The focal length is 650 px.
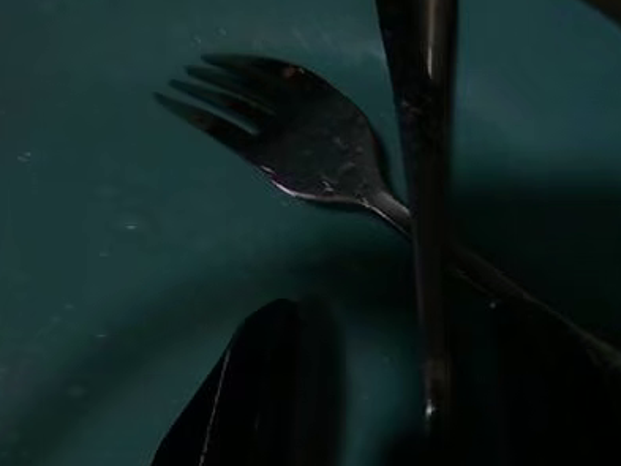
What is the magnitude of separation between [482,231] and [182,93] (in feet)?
0.220

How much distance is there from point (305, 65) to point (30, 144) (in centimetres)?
5.8

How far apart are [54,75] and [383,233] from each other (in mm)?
74

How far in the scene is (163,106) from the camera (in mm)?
134

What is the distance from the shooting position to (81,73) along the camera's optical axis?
0.134 m

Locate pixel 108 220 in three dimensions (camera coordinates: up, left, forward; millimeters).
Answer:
(2, 38, 124)

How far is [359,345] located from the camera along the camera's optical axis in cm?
11.0

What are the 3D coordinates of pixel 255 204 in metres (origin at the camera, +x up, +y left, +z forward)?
(0.006, 0.010, 0.123)

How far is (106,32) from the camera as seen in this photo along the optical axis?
13.7cm

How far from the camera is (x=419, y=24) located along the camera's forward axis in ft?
0.420

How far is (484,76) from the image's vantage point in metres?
0.128

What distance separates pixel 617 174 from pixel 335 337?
0.209 feet

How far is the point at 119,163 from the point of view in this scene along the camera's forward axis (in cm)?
12.9

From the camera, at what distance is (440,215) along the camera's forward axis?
117 millimetres

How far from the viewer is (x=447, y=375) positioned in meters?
0.105

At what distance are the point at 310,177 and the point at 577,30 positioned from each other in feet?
0.215

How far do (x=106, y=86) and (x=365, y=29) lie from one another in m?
0.055

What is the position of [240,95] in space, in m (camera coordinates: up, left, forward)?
(0.028, 0.014, 0.133)
